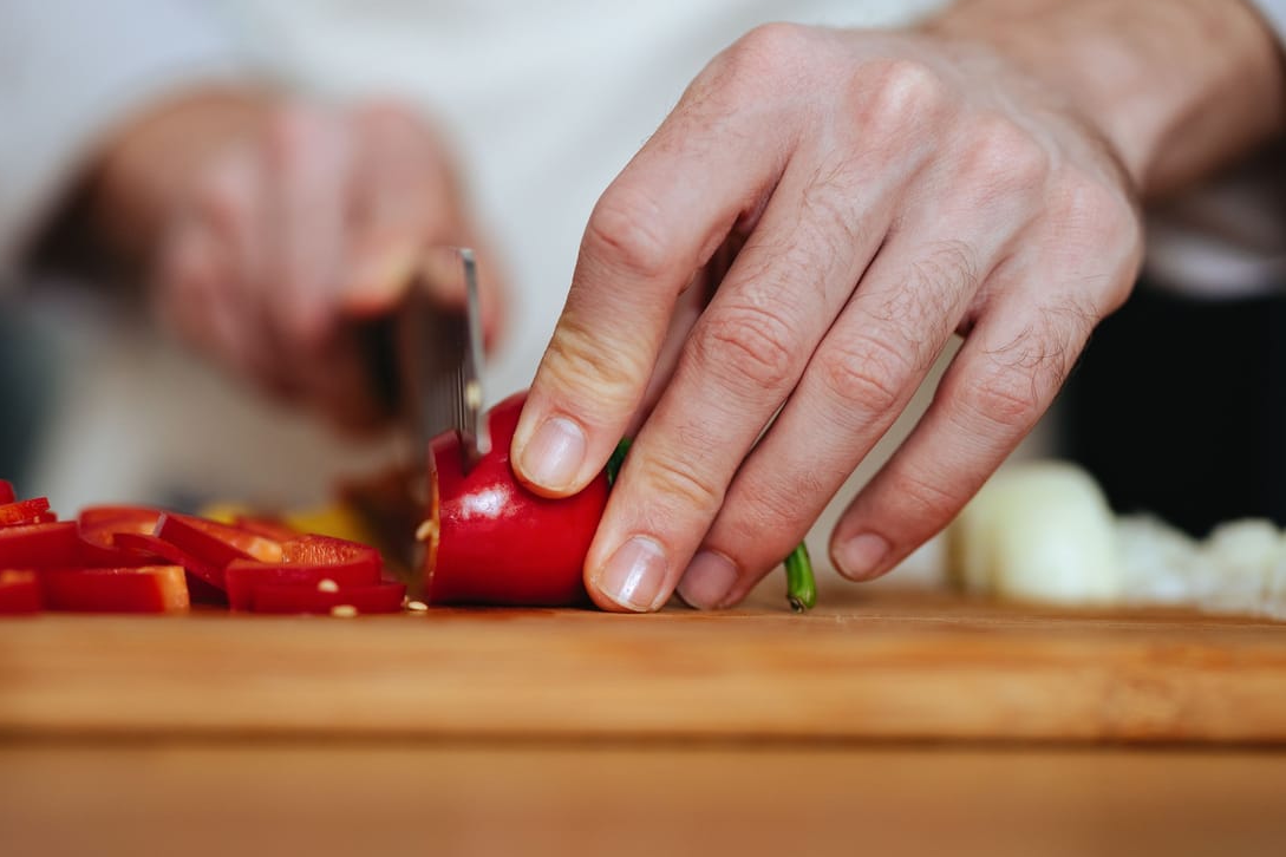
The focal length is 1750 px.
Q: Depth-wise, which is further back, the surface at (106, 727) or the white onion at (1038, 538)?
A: The white onion at (1038, 538) is more distant.
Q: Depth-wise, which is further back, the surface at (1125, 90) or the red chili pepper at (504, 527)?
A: The surface at (1125, 90) is more distant.
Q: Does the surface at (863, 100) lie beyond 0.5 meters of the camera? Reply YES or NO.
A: NO.
